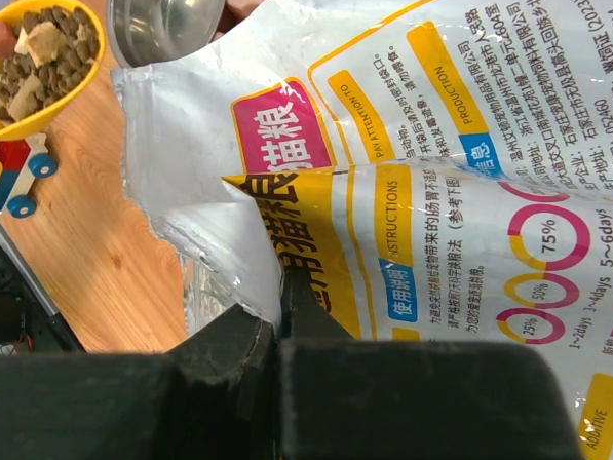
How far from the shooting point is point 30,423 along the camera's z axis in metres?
0.031

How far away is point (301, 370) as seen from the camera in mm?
33

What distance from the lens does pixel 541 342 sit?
0.418 feet

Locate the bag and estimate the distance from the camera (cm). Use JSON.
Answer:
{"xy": [508, 132], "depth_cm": 12.7}

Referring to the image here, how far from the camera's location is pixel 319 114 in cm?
14.6

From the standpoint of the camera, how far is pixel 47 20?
207 mm

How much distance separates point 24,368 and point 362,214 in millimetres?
96

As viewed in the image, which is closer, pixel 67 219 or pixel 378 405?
pixel 378 405

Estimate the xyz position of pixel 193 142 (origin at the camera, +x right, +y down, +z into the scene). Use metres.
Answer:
(-0.039, -0.030, 0.150)

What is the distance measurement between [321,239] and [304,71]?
0.191 ft

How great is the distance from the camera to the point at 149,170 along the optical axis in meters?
0.150

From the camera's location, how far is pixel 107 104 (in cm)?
45.3

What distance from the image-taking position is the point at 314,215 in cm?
12.7

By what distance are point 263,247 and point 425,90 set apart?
70mm

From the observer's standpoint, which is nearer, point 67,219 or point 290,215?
point 290,215

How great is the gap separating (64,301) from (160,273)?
164mm

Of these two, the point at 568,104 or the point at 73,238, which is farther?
the point at 73,238

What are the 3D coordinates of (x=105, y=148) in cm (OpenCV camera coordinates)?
(-21.2, -8.6, 45.8)
